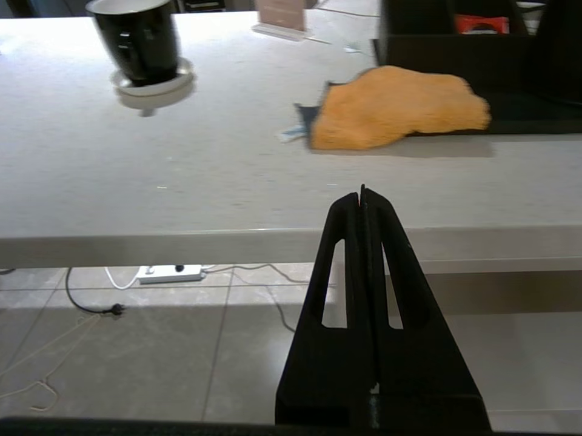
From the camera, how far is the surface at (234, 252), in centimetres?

32 cm

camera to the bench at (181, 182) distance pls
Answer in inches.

15 in

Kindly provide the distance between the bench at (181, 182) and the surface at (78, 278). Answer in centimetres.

127 cm

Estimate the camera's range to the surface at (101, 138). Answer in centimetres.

44 cm

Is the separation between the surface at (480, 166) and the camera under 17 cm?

no

